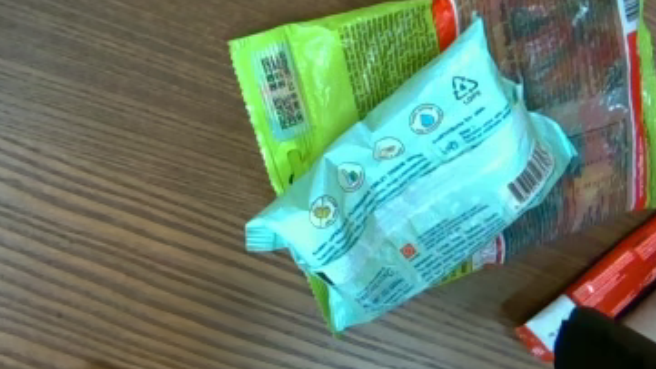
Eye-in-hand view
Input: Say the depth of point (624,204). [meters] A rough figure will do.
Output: 0.28 meters
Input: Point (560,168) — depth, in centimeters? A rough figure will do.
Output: 25 centimeters
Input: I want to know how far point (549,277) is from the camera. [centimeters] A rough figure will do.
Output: 32 centimeters
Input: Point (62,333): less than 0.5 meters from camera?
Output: yes
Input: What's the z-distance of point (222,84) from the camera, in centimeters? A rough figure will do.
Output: 24 centimeters
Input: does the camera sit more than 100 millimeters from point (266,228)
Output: yes
